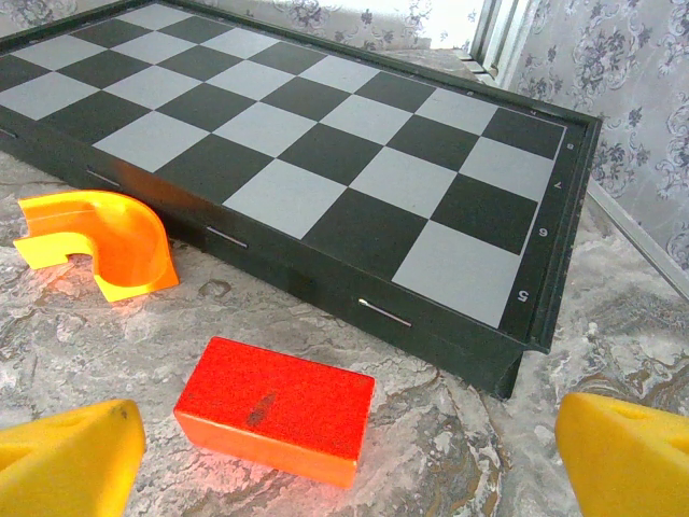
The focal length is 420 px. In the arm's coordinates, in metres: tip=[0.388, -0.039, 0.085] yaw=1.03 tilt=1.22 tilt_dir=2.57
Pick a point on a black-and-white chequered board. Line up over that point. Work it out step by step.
Black-and-white chequered board: pixel (417, 182)
Going straight down, the gripper lands at: (341, 485)
Offset right in the image ≈ 0.035 m
Offset up in the image ≈ 0.124 m
Image right, in the arm's axes = (cos(yaw), sin(yaw)) = (cos(1.03), sin(1.03)) = (0.515, 0.857)
Image up, in the arm's axes = (-sin(yaw), cos(yaw)) = (-0.857, 0.515)
Move = offset right × image right + offset up × image up = 0.035 × (0.515, 0.857) + 0.124 × (-0.857, 0.515) = (-0.088, 0.094) m
New position = tip + move = (0.388, -0.039) + (-0.088, 0.094) = (0.300, 0.055) m
Distance to move = √((-0.088)² + 0.094²) = 0.129 m
Lined up to begin with (within 0.02 m)? 0.129 ≥ 0.02, so no
